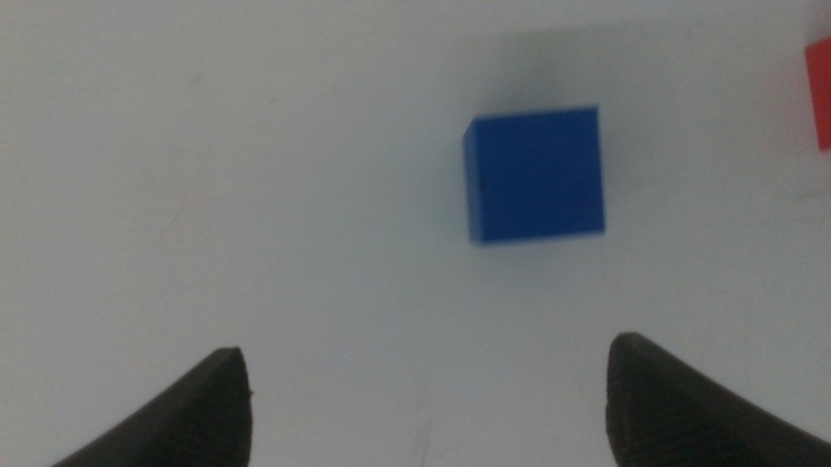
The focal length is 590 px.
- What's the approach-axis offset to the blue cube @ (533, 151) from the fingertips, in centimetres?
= 12.6
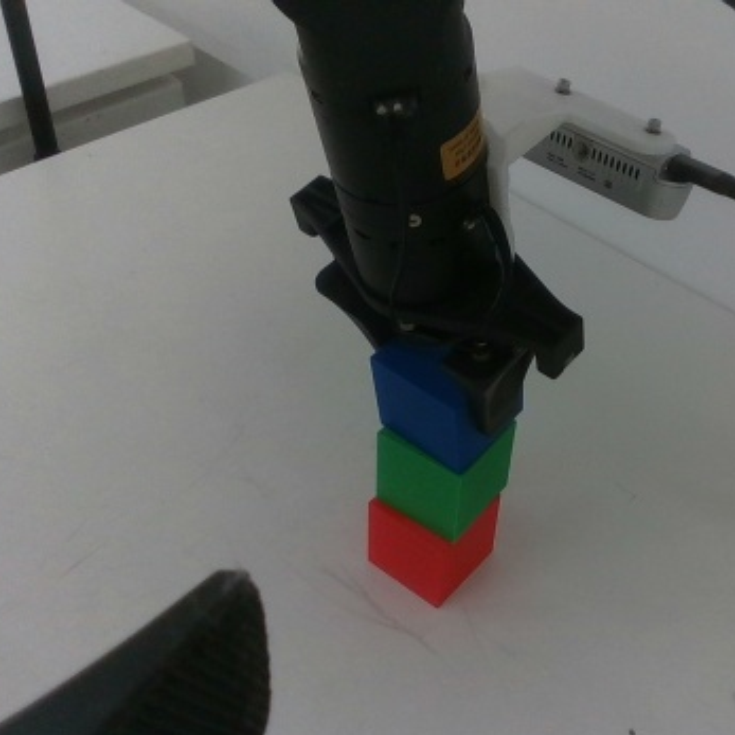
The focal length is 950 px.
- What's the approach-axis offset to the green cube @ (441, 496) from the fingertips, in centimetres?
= 30.2
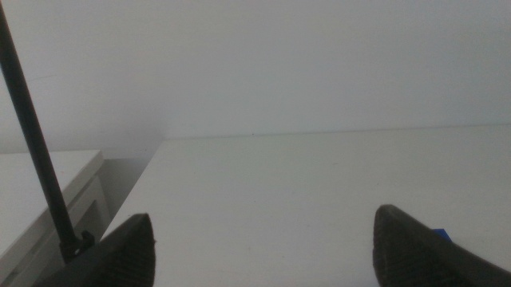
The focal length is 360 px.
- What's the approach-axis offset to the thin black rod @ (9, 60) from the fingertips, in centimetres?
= 29.0
